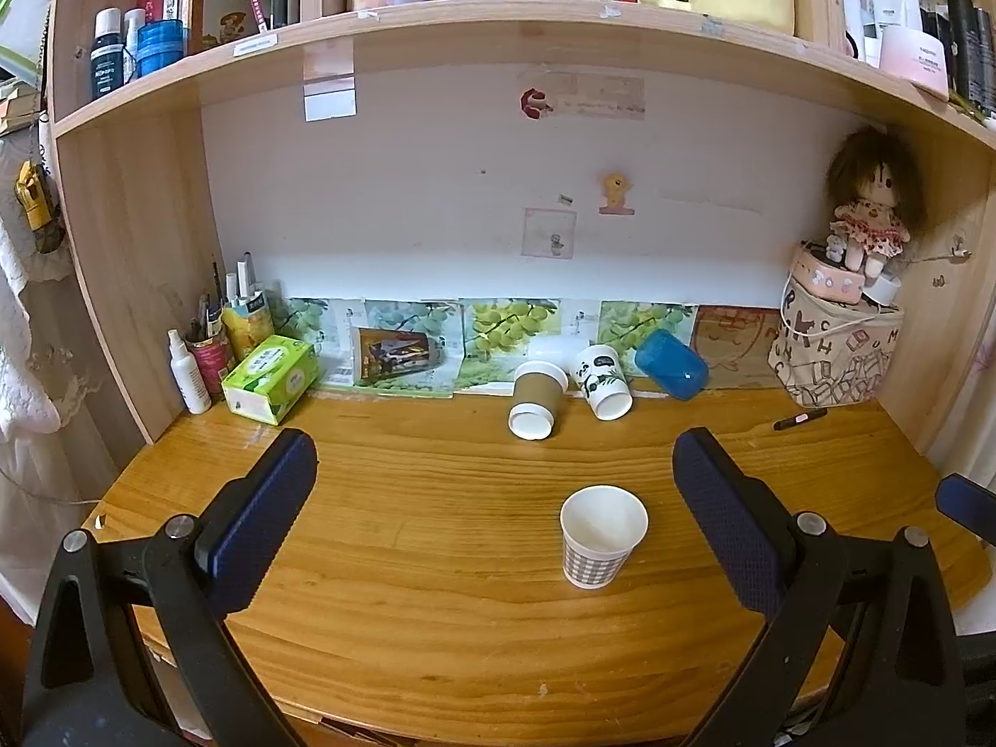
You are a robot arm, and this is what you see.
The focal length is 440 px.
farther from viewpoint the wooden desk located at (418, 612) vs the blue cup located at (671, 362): blue cup
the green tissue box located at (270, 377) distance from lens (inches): 20.7
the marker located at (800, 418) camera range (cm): 48.7
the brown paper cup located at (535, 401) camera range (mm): 504
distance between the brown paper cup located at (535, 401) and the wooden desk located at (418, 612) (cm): 27.5
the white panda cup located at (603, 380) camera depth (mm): 534
